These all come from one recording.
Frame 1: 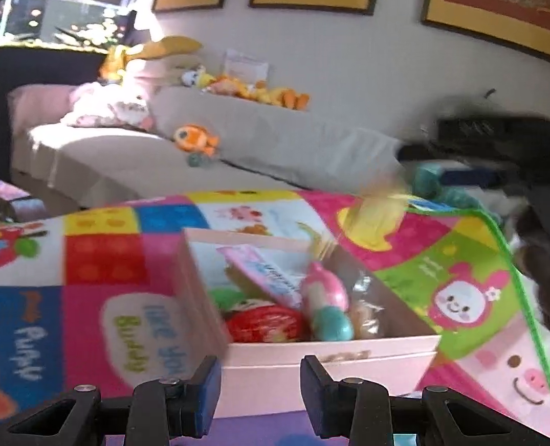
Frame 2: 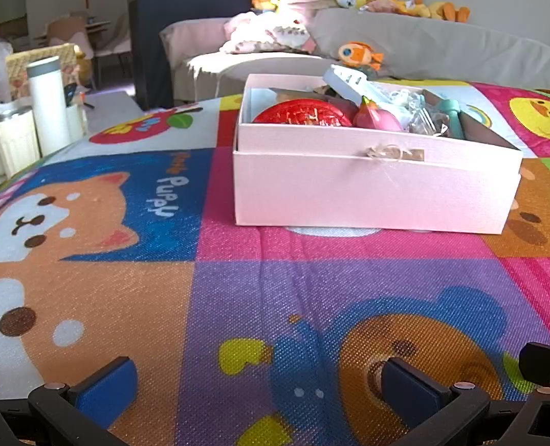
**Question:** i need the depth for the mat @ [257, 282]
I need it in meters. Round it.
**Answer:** 0.2

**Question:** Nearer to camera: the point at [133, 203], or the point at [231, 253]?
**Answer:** point at [231, 253]

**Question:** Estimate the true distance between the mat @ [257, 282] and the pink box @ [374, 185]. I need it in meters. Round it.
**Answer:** 0.1

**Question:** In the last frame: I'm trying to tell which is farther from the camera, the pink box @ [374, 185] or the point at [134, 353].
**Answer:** pink box @ [374, 185]

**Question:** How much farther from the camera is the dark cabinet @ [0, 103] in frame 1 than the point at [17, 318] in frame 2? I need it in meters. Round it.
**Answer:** 1.6

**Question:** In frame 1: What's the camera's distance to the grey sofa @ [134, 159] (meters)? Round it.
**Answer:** 1.3

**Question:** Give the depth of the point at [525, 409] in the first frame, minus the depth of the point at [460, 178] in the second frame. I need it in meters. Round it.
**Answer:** 0.1

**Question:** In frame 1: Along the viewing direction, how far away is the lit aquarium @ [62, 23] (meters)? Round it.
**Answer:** 1.9

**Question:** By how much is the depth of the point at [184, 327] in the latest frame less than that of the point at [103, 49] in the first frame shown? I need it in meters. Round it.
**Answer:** 2.0

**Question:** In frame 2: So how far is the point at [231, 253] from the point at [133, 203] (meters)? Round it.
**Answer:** 0.1

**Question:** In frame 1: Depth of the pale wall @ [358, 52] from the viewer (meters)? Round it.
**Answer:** 1.5

